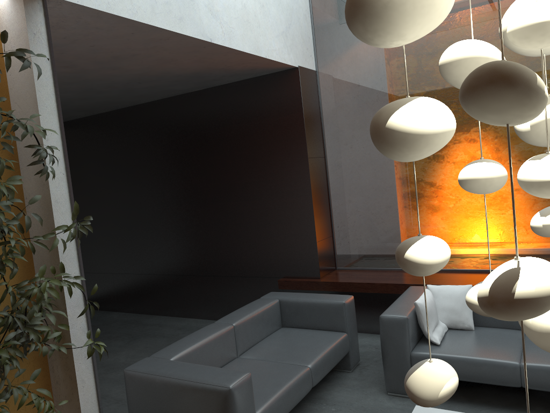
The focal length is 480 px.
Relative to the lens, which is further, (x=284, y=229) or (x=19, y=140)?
(x=284, y=229)

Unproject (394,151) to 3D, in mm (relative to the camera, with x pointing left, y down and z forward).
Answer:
(-168, -77, 670)

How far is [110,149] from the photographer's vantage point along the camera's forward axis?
6967 millimetres

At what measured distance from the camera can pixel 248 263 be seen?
5.94 meters

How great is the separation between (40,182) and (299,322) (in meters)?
2.69

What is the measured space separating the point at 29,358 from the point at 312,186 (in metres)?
3.43

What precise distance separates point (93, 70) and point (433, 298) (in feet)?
12.1

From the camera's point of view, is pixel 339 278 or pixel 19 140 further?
pixel 339 278

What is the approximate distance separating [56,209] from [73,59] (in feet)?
6.37

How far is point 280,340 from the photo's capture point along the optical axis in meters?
4.20

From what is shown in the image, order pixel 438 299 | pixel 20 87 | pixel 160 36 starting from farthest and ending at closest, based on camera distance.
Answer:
pixel 438 299, pixel 160 36, pixel 20 87

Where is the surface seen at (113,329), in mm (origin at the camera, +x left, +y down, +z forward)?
(2181, 1659, 6437)

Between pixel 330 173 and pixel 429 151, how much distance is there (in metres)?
5.13

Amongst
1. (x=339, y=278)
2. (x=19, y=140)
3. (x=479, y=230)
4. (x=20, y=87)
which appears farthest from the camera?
(x=339, y=278)

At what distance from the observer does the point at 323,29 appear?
18.3ft

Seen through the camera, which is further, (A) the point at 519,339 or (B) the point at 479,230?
(B) the point at 479,230

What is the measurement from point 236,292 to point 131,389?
2971 mm

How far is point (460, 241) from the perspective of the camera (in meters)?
5.09

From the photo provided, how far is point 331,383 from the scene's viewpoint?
4.13 m

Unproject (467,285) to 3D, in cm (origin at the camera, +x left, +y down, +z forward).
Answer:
(-163, 67, 403)

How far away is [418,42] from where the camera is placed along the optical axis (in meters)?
5.07

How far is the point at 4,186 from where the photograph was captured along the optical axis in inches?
89.2

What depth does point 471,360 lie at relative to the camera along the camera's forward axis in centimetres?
345
